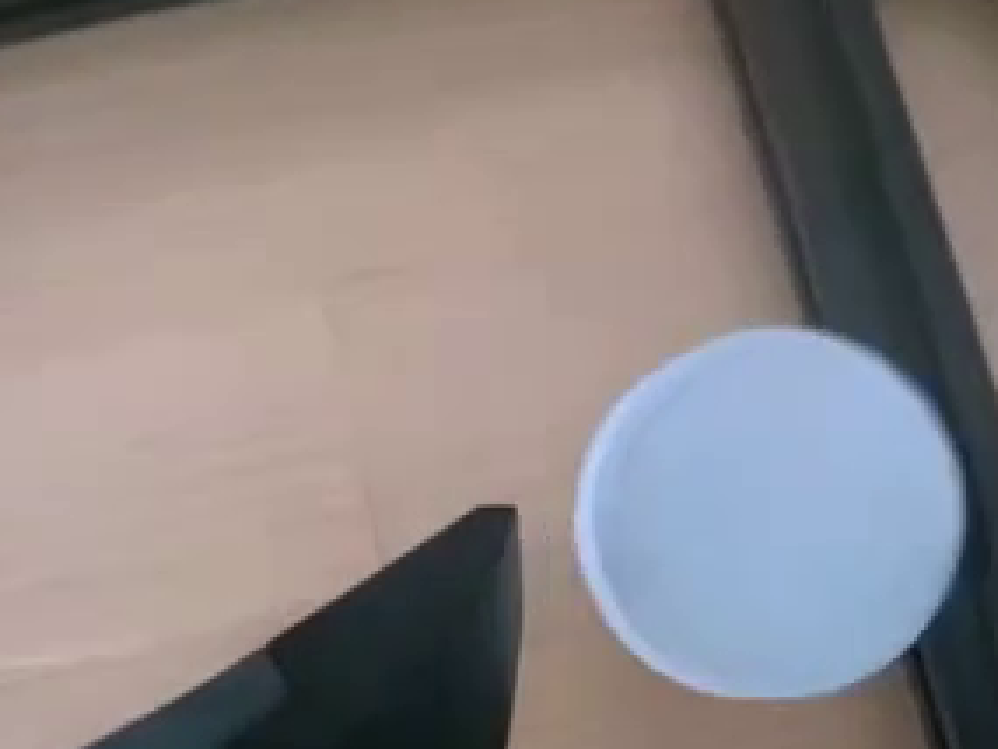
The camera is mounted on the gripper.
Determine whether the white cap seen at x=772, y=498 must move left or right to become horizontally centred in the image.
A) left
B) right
A
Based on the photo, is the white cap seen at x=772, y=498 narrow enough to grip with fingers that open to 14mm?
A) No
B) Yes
A
